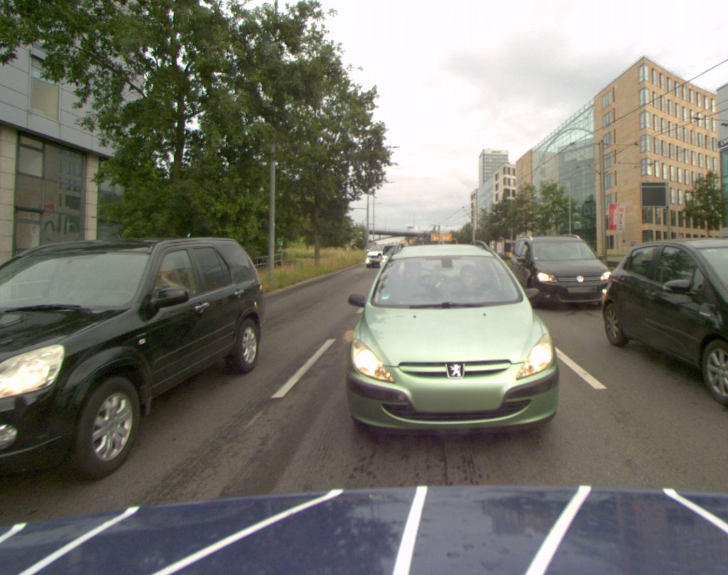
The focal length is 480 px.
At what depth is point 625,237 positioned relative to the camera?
198 feet

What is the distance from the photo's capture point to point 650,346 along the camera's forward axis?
5284 mm

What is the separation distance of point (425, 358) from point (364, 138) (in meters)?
24.9

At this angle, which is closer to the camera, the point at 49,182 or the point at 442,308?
the point at 442,308

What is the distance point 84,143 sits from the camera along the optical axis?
1008 inches

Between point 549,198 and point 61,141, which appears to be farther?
point 549,198

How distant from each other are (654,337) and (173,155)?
1360cm

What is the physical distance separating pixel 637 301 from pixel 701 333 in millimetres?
1477

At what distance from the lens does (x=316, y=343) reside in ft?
27.7

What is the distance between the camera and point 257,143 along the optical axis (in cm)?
1192

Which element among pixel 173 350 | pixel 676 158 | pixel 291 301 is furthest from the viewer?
pixel 676 158

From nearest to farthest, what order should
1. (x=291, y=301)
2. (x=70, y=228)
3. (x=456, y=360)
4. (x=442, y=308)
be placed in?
1. (x=456, y=360)
2. (x=442, y=308)
3. (x=291, y=301)
4. (x=70, y=228)

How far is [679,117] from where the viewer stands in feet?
222

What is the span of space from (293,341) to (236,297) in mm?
2766

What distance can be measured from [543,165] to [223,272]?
1209 inches

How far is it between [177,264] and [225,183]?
27.5 feet

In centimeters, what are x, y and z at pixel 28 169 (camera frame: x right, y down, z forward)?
(-1528, -559, 2426)

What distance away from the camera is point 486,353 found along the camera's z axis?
3.68 m

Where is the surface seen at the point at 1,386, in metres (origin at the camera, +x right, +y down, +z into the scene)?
(-2.01, 0.55, 3.09)

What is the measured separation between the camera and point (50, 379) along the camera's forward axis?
11.0ft

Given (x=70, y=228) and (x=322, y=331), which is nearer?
(x=322, y=331)

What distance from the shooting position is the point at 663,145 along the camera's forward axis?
213ft

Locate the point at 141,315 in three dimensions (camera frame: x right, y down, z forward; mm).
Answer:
(-2100, 251, 5047)
